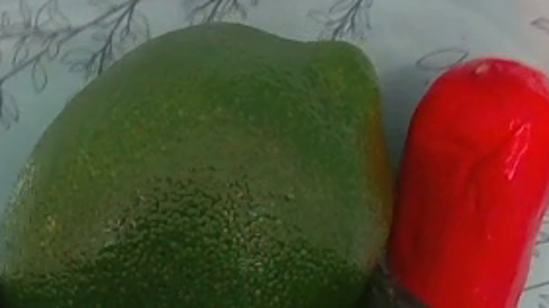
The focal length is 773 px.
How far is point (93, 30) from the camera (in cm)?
17.3
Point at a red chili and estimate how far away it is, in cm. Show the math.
Pixel: (477, 206)
Opposite edges: (399, 169), (543, 216)
Span in the image = √((543 - 399)² + (216 - 169)²) = 151 px
Actual span ≈ 2.8 cm
Depth = focal length × actual span / span in the image = 773 × 2.8 / 151 = 14.3 cm
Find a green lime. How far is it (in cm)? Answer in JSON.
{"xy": [191, 228], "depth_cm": 11.6}
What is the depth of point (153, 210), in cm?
11.7
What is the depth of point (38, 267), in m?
0.125
